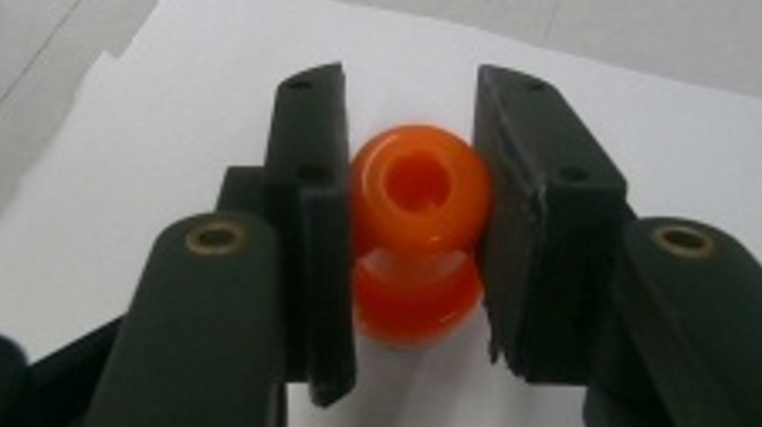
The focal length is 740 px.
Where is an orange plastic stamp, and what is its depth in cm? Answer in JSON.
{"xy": [414, 174], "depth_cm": 10.1}
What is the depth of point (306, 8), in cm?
14.7
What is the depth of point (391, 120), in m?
0.13
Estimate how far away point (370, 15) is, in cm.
14.6
